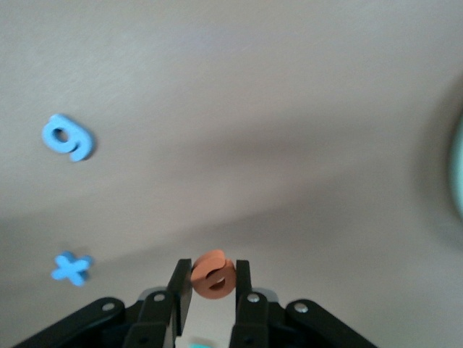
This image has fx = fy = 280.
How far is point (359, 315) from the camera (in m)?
0.276
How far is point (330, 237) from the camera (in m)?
0.251
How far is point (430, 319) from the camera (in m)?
0.286
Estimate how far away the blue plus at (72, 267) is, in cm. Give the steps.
Physical size ≈ 2.4 cm
Opposite edges: (56, 262), (86, 272)
Apparent size = √((86 − 56)² + (272 − 262)²) = 32 px
Depth = focal length × physical size ÷ apparent size = 280 × 2.4 ÷ 32 = 21.0 cm
